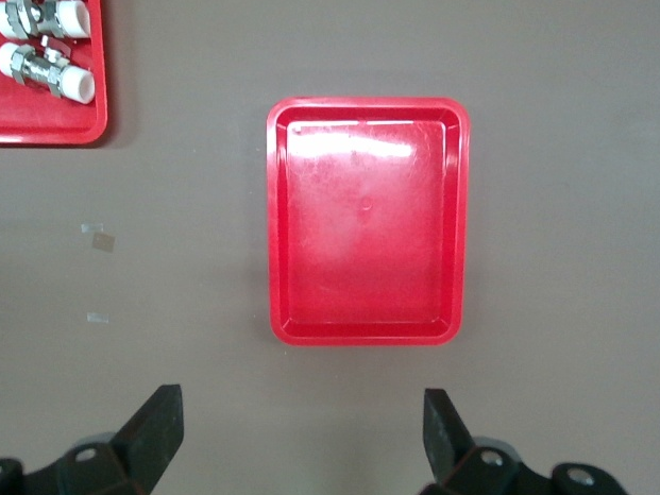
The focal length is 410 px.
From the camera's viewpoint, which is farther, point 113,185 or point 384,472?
point 384,472

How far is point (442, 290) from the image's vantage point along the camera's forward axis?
58.5cm

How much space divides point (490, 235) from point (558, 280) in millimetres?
122

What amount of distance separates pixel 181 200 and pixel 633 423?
749 mm

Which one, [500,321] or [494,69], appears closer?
[494,69]

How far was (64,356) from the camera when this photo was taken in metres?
0.606

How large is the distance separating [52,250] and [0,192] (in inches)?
4.09

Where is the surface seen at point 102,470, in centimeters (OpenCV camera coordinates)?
(-5.6, 5.5, 10.2)

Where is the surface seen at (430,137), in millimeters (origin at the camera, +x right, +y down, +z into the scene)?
(138, -150, 559)

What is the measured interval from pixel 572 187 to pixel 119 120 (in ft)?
2.074

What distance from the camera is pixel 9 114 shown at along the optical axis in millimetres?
554

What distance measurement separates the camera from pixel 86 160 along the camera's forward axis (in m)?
0.567

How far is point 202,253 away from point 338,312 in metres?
0.212

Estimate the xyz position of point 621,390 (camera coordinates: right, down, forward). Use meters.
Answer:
(0.438, 0.215, 0.608)

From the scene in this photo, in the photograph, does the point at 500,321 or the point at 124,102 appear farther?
the point at 500,321

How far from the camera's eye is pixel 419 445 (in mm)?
623

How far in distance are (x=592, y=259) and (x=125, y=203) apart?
0.667m

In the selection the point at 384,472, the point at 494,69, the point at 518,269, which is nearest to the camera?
the point at 494,69

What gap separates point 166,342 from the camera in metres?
0.603

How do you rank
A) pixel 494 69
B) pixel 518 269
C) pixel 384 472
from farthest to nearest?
pixel 384 472, pixel 518 269, pixel 494 69

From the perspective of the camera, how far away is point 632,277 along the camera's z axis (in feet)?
1.917

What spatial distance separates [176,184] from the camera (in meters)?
0.571

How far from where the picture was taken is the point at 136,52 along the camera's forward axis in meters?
0.547
